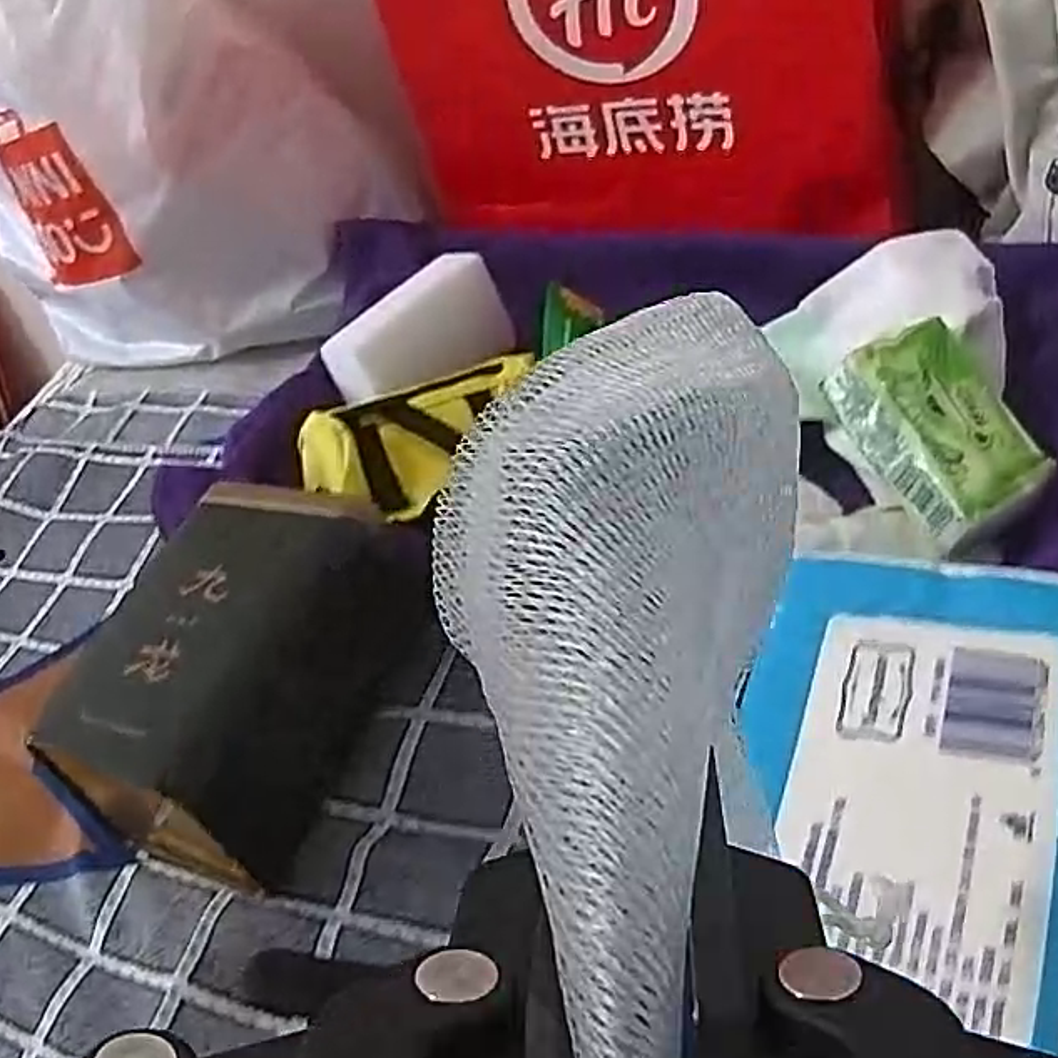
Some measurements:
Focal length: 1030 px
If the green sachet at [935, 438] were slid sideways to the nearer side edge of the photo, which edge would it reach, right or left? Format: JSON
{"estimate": "right"}
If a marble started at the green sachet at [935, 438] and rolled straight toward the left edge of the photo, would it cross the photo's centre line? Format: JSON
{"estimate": "yes"}
